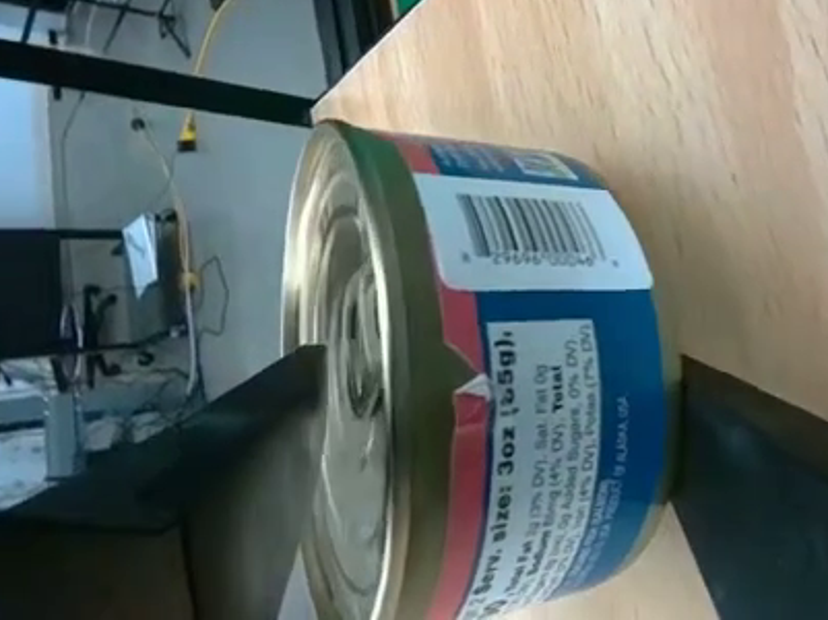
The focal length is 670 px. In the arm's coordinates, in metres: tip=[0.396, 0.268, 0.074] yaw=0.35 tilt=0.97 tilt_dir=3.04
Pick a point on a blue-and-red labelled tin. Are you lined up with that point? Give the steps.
Blue-and-red labelled tin: at (480, 395)
Where the gripper would land if it went straight down: (495, 371)
Gap right in the picture ~ 0.017 m (measured parallel to the ground, though from here the point appears left of the landing spot)
Gap up in the picture ~ 0.001 m
Picture right, in the arm's axes = (cos(yaw), sin(yaw)) = (cos(0.35), sin(0.35)) = (0.939, 0.343)
Picture up, in the arm's axes = (-sin(yaw), cos(yaw)) = (-0.343, 0.939)
Move = gap right * picture right + gap up * picture up = 0.017 * (0.939, 0.343) + 0.001 * (-0.343, 0.939) = (0.016, 0.007) m
New position = tip + move = (0.396, 0.268) + (0.016, 0.007) = (0.412, 0.275) m
Length of the move = sqrt(0.016**2 + 0.007**2) = 0.017 m
Lined up (within 0.02 m)? 0.017 < 0.02, so yes
